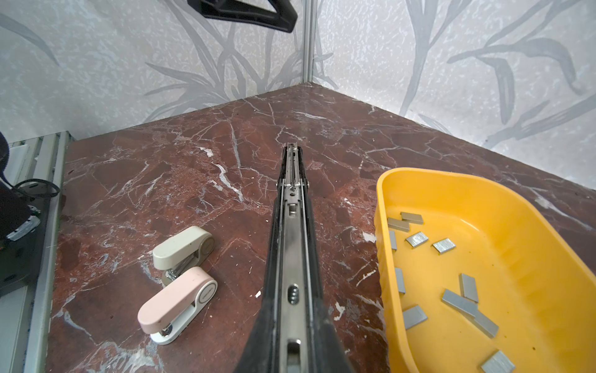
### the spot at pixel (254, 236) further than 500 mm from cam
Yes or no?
No

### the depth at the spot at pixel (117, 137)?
479 mm

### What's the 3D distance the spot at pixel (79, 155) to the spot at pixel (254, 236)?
423 mm

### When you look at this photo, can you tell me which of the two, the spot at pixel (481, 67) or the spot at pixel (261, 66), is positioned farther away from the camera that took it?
The spot at pixel (261, 66)

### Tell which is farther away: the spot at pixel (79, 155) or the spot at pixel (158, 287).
The spot at pixel (79, 155)

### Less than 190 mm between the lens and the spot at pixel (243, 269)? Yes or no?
No

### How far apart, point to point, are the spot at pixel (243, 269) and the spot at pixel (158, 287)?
94 mm

